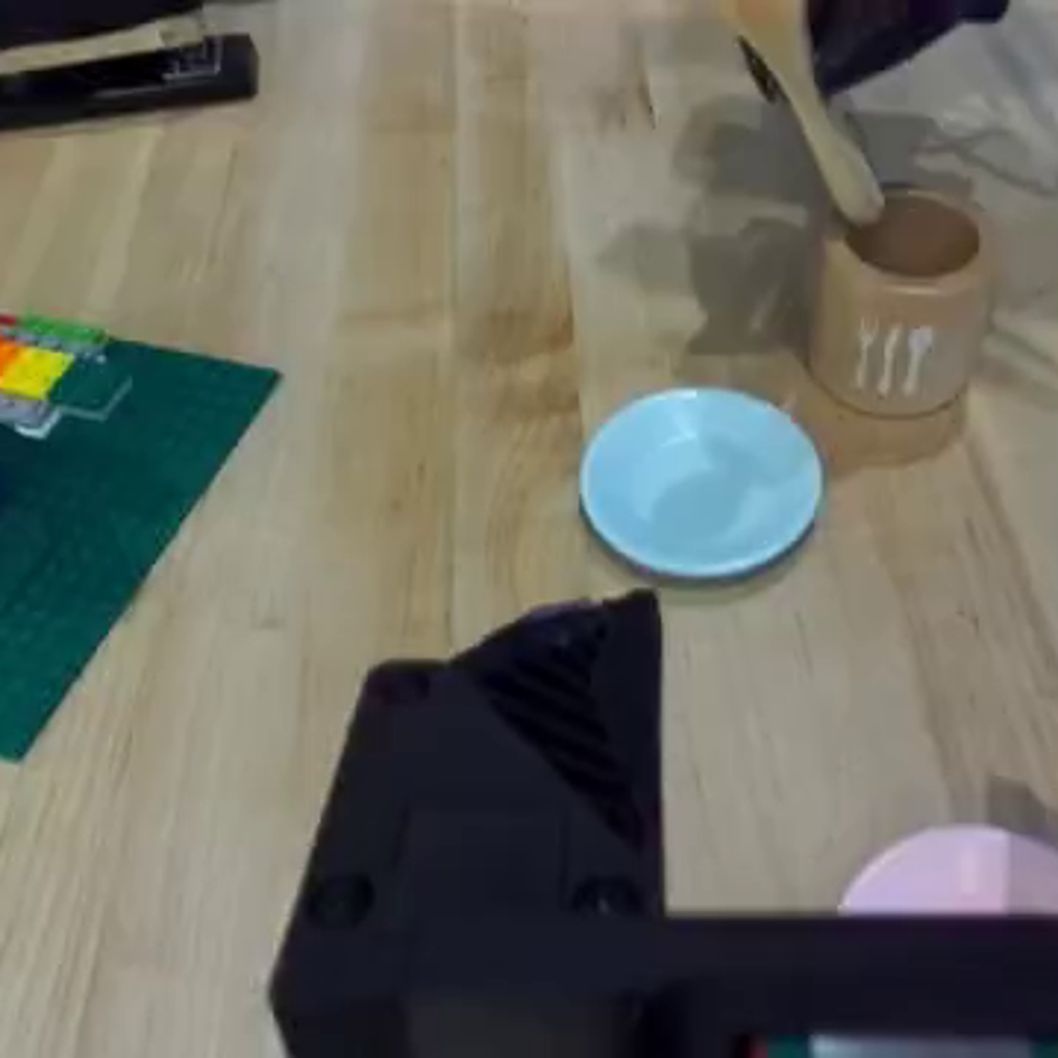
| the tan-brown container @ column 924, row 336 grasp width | 5.6 centimetres |
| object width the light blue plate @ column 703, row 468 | 7.9 centimetres |
